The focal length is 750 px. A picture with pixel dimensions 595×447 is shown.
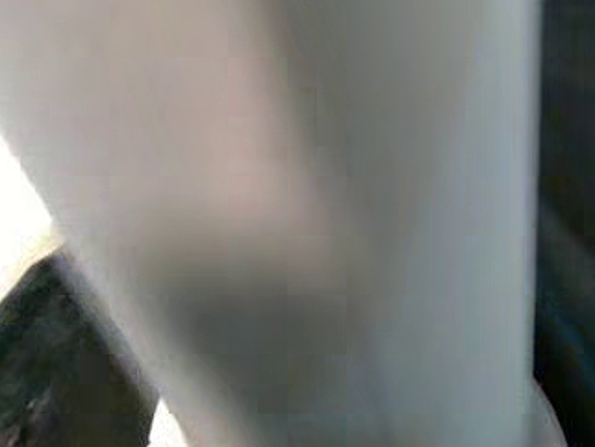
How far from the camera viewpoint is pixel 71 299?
0.267ft

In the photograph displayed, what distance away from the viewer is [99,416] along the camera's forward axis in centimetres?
7.9

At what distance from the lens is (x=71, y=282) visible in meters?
0.083

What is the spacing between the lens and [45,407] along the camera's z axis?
0.071m

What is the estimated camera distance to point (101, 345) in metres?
0.080

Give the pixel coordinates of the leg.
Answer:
(308, 73)

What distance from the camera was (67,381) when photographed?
0.074 meters
